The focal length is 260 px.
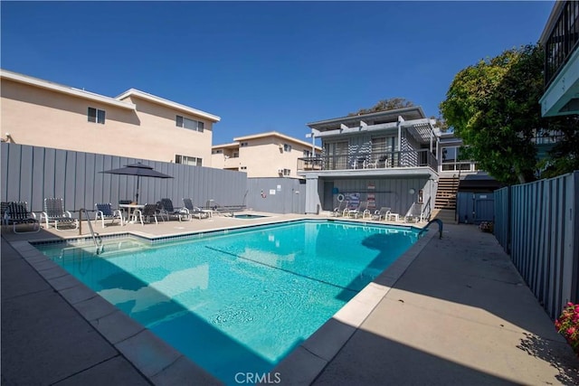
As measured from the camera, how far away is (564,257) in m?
2.80

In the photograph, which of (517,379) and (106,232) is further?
(106,232)

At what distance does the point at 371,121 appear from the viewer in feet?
56.8

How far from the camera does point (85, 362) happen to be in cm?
215

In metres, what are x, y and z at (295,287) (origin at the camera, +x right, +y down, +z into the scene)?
(0.12, 1.91, 5.25)

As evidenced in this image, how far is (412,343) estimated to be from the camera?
8.38 feet

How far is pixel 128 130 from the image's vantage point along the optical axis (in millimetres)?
15844

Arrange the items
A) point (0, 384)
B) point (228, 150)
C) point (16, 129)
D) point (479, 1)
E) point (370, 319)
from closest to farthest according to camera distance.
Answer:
point (0, 384)
point (370, 319)
point (479, 1)
point (16, 129)
point (228, 150)

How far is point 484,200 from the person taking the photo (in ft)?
43.4

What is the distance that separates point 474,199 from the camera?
13391 mm

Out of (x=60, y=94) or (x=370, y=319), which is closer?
(x=370, y=319)

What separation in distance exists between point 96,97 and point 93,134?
203cm

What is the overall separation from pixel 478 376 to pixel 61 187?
13.4 meters

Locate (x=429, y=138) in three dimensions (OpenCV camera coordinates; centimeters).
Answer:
(1032, -401, 1911)

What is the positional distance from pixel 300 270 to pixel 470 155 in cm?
773

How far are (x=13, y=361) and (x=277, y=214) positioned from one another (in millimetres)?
15436

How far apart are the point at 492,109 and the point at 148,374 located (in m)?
9.30

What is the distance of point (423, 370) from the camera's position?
2150 mm

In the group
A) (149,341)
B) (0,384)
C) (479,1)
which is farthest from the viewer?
(479,1)

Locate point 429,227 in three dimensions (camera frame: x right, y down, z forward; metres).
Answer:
(6.61, 1.63, 12.24)

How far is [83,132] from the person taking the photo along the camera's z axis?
46.3 feet

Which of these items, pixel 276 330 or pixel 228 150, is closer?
pixel 276 330

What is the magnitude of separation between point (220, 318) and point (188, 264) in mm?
2955
